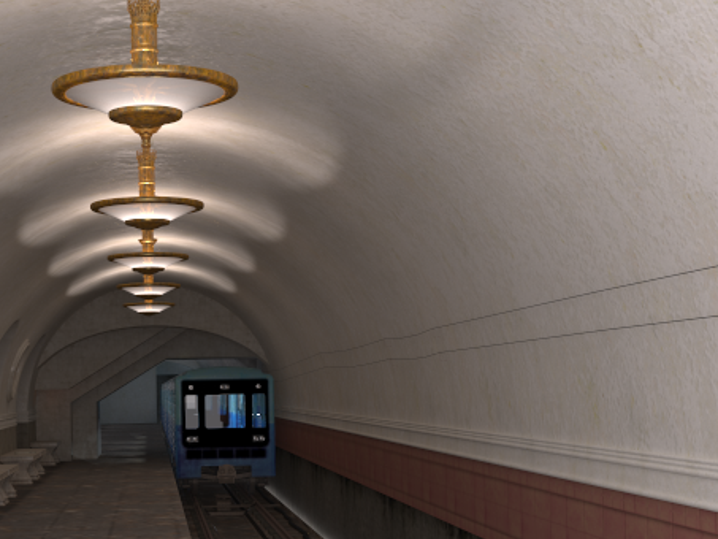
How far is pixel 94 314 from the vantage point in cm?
3115

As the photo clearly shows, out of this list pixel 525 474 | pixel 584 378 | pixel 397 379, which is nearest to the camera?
pixel 584 378

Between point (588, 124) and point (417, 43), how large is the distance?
128cm

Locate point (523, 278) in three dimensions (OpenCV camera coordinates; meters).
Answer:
(1.14, 0.07, 9.98)

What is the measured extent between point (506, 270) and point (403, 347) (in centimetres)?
505

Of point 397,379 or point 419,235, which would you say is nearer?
point 419,235

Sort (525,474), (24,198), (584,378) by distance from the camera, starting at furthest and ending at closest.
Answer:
(24,198)
(525,474)
(584,378)

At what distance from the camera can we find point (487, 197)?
9709 millimetres

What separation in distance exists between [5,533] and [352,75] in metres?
8.70

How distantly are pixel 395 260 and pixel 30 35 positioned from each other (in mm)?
5438

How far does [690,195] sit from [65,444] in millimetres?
27273

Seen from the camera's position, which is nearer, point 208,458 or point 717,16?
point 717,16

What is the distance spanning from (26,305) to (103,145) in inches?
393

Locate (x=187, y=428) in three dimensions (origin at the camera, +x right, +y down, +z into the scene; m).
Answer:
(-3.70, 3.45, 30.17)

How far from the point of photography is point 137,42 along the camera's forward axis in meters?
7.57

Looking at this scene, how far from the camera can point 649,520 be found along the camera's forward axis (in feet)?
27.2

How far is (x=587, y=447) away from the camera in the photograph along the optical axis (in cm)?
934

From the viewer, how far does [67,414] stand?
32458mm

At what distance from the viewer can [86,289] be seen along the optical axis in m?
27.8

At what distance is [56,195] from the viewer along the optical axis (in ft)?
50.2

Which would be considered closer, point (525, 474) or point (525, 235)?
point (525, 235)

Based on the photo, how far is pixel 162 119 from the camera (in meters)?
7.53

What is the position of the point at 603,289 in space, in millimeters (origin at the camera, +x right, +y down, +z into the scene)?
(1433, 125, 8536)
